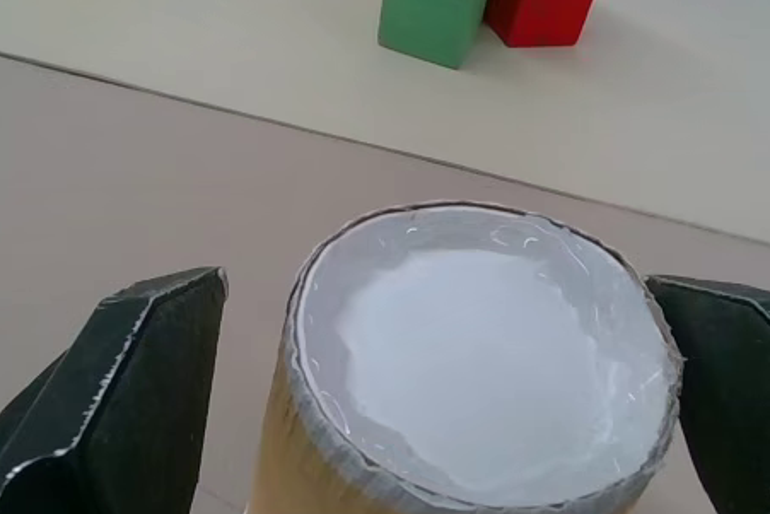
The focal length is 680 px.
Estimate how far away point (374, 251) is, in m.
0.097
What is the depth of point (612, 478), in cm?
7.7
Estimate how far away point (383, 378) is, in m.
0.083
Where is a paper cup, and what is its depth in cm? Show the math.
Position in the image: (475, 393)
Opposite edges: (281, 356), (670, 437)
Size in the image = sqrt((670 - 281)^2 + (437 - 356)^2) = 397 px
Real size ≈ 4.8 cm
Distance = focal length * real size / size in the image = 680 * 4.8 / 397 = 8.2 cm
